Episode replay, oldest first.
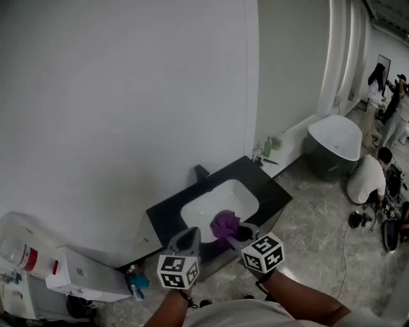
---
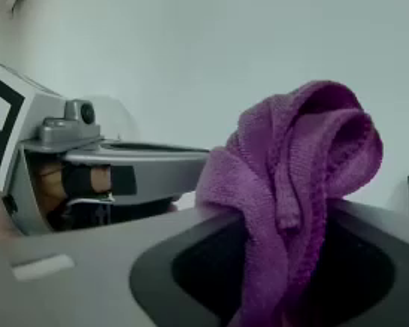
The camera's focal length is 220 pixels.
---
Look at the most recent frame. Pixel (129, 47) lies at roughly 92 centimetres from the camera.
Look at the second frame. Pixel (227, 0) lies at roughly 57 centimetres from the camera.
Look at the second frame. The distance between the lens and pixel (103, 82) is 113 centimetres.
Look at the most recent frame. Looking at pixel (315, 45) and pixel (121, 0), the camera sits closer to pixel (315, 45).
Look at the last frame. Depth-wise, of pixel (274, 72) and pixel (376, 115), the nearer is pixel (376, 115).
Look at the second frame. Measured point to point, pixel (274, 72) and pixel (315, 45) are 14 centimetres apart.
